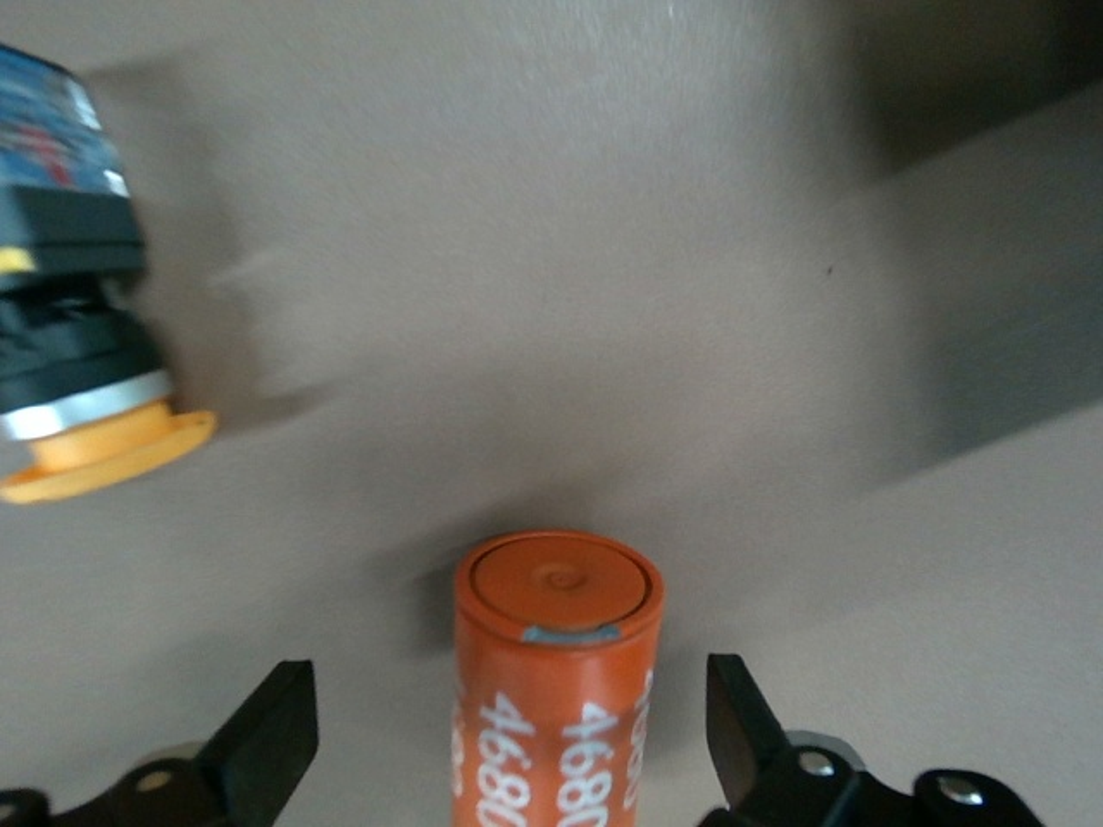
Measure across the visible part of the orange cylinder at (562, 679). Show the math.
Actual size ≈ 4.0 cm
Opposite edges: (458, 677), (650, 681)
Apparent size = √((650 − 458)² + (681 − 677)²) = 192 px
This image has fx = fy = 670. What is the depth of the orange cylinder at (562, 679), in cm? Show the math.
Depth = focal length × actual size ÷ apparent size = 670 × 4.0 ÷ 192 = 14.0 cm
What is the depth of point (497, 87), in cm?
13.6
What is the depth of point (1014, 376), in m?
0.16
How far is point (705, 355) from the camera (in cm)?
15.5
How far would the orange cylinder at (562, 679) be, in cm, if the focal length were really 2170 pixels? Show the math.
Depth = focal length × actual size ÷ apparent size = 2170 × 4.0 ÷ 192 = 45.2 cm
